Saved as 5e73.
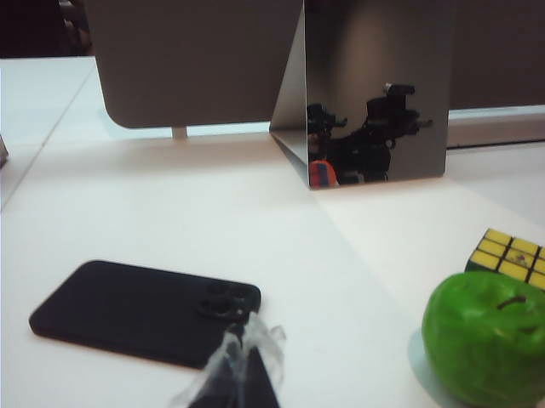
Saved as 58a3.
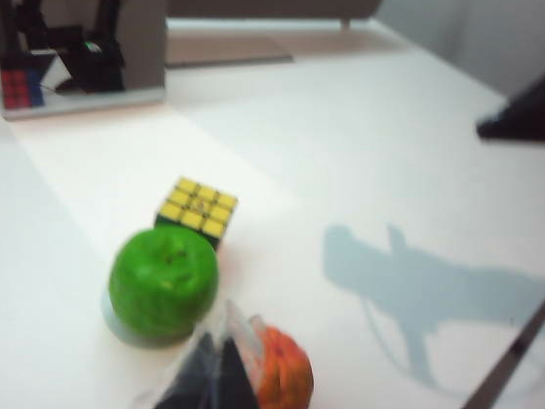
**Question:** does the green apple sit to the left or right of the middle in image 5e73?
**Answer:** right

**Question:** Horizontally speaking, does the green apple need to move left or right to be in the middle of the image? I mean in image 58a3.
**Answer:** right

